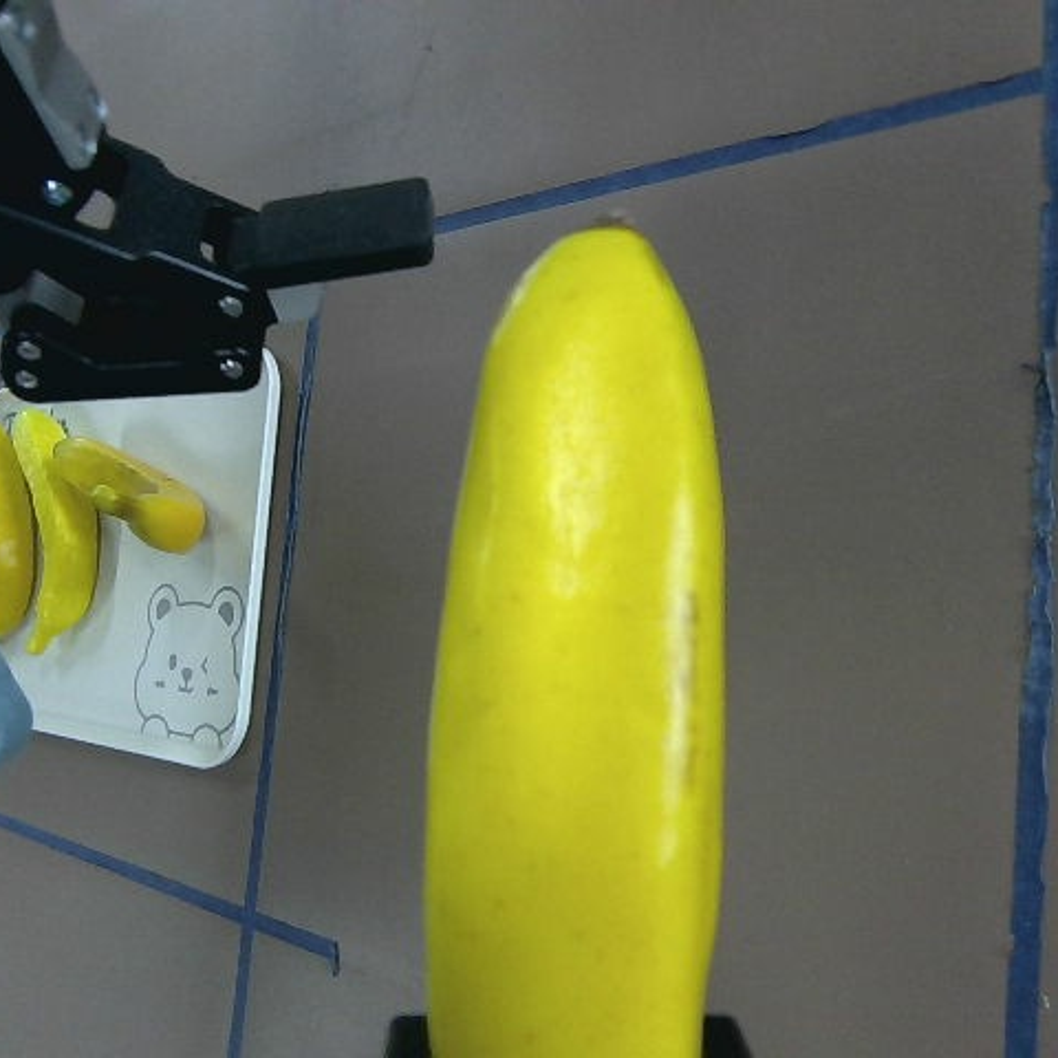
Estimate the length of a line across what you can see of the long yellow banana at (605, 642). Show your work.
Real size ≈ 3.7 cm
Edges: (439, 642), (721, 642)
Apparent size = 721 - 439 = 282 px
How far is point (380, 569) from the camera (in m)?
0.562
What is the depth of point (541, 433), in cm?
13.5
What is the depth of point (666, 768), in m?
0.123
